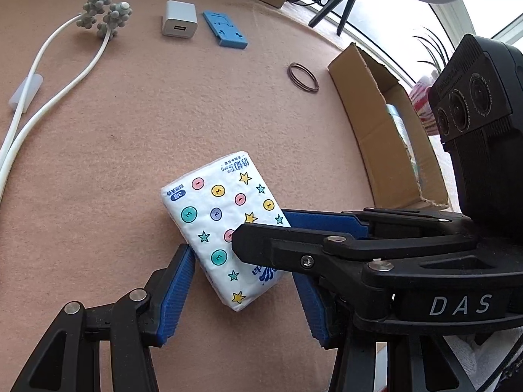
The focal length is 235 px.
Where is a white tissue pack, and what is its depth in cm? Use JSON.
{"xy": [216, 202], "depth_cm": 11.3}
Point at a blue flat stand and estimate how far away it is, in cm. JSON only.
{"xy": [224, 29], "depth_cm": 23.0}
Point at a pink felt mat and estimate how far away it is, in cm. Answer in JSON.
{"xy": [110, 157], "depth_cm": 13.2}
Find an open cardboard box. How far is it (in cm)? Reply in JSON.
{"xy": [368, 111], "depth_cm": 25.5}
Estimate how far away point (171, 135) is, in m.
0.16
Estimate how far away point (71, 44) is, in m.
0.14
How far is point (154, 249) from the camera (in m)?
0.13
